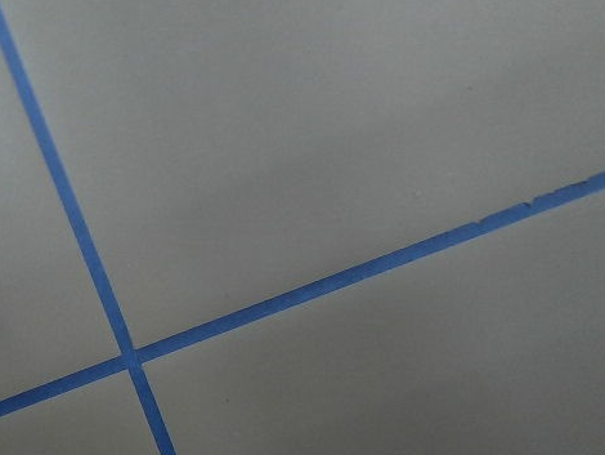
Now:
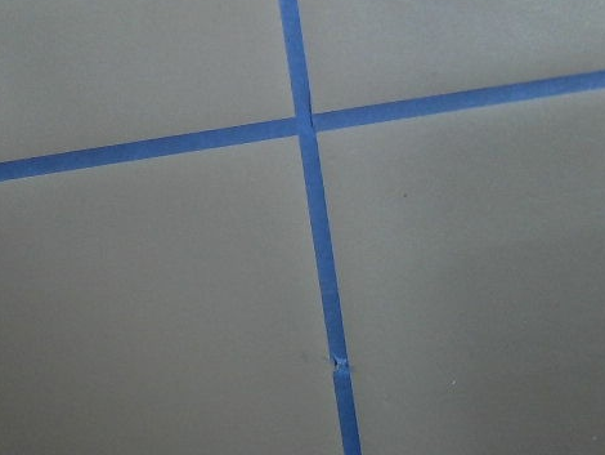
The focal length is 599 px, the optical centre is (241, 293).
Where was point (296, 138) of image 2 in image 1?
[126, 372]
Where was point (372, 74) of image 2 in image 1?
[176, 306]
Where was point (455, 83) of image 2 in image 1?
[246, 299]
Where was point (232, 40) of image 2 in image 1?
[58, 305]
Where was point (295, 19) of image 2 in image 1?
[104, 277]
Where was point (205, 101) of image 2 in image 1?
[48, 357]
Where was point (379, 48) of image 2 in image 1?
[177, 284]
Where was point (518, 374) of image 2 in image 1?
out of view
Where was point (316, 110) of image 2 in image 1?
[137, 346]
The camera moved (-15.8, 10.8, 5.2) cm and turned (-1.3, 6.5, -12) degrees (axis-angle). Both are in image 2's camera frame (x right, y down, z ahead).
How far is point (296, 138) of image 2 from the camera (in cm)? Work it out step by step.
In image 1: (126, 372)
Lens distortion: small
Corrected for the turn = (126, 372) rotated by (1.3, -6.5, 12) degrees = (41, 327)
Shift in x = 41 - 296 = -255 px
Pixels from centre = 41 - 241 = -200 px
Depth = (focal length * move right - pixels from centre * move ahead) / shift = (599 * (-15.8) - (-200) * 5.2) / (-255) = (-9464.2 - (-1040)) / (-255) = -8424.2 / (-255) = 33.0 cm
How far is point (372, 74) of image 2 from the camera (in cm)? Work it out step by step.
In image 1: (176, 306)
Lens distortion: small
Corrected for the turn = (176, 306) rotated by (1.3, -6.5, 12) degrees = (107, 271)
Shift in x = 107 - 372 = -265 px
Pixels from centre = 107 - 241 = -134 px
Depth = (focal length * move right - pixels from centre * move ahead) / shift = (599 * (-15.8) - (-134) * 5.2) / (-265) = (-9464.2 - (-696.8)) / (-265) = -8767.4 / (-265) = 33.1 cm
